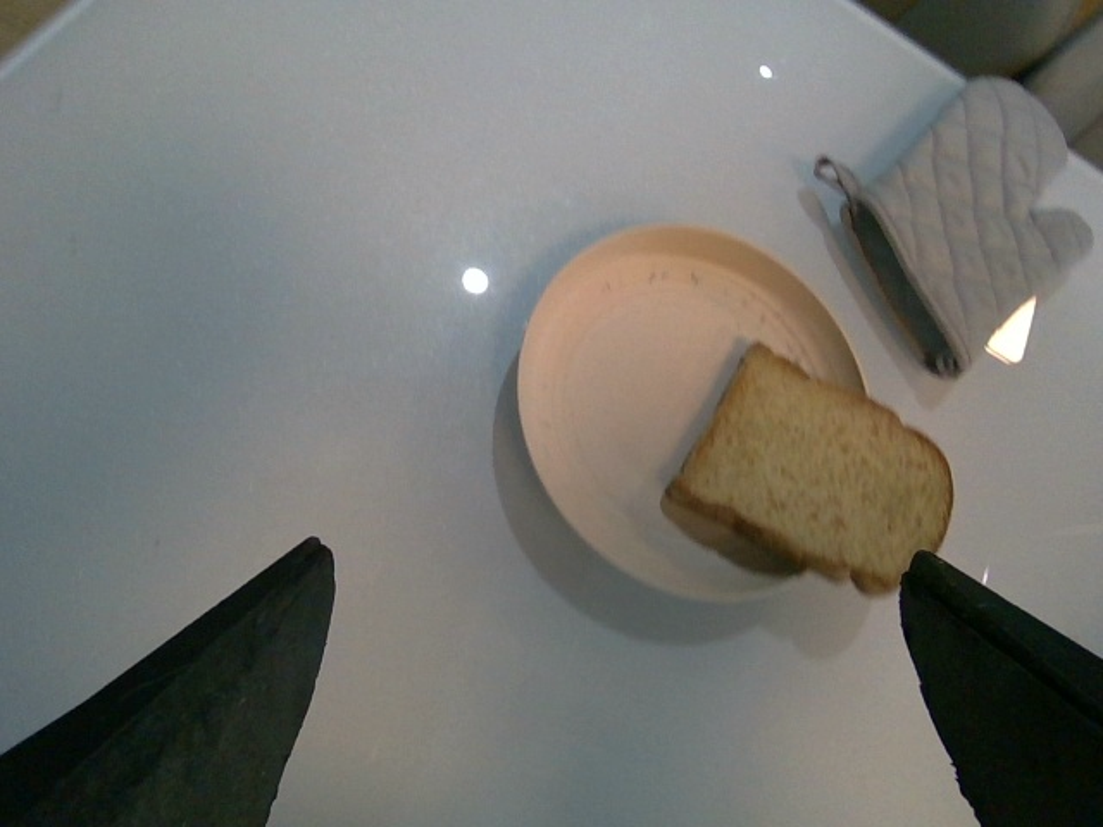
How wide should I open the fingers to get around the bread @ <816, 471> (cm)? 13.4 centimetres
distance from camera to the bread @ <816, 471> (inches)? 14.5 inches
